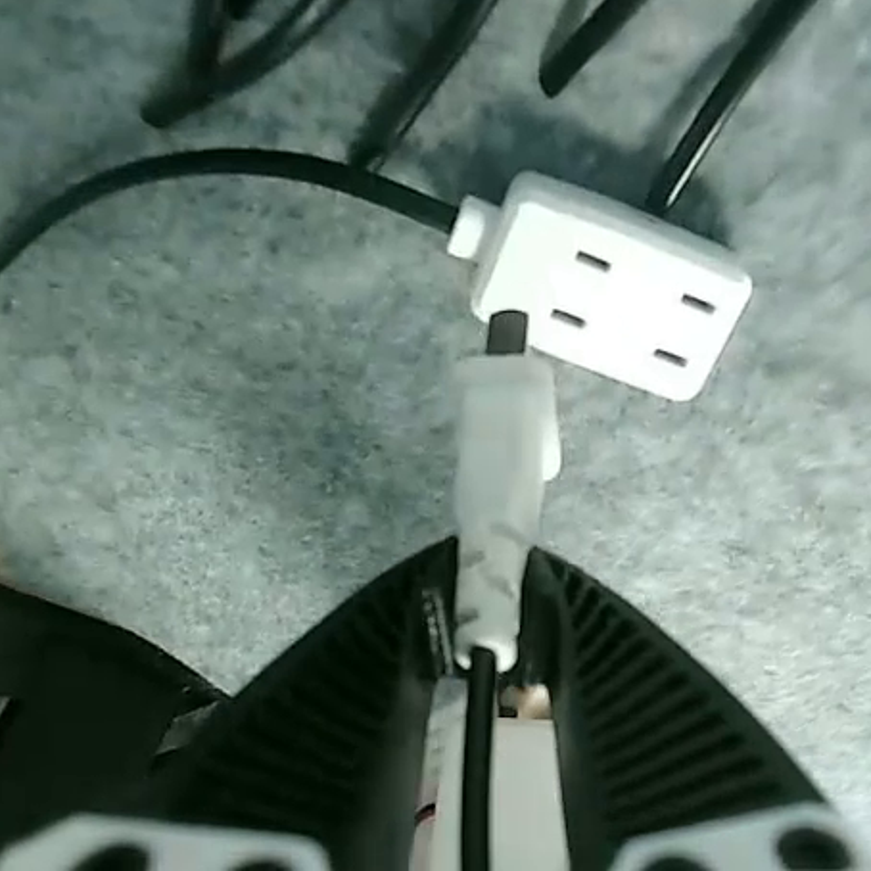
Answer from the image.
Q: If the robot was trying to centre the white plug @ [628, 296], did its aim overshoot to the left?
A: Yes
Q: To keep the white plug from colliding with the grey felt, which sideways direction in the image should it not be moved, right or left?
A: Left
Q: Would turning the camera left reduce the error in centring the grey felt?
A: Yes
